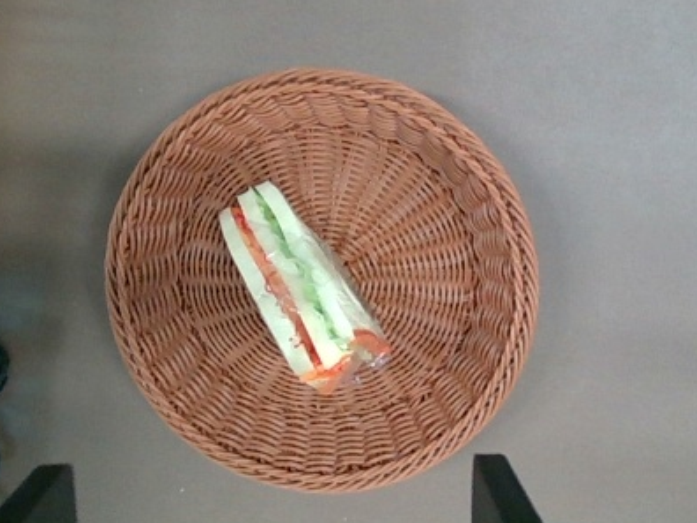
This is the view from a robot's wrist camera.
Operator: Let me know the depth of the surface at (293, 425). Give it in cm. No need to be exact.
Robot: 52
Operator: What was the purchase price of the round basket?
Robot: The price of the basket cannot be determined from the photo.
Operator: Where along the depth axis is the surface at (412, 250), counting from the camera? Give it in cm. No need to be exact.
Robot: 49
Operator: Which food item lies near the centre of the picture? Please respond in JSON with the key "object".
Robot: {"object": "wrapped sandwich"}
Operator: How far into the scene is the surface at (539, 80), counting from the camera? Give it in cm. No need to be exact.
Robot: 47
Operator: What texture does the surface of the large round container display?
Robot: A woven, wicker-like texture
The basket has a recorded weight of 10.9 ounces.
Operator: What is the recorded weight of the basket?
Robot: 10.9 ounces
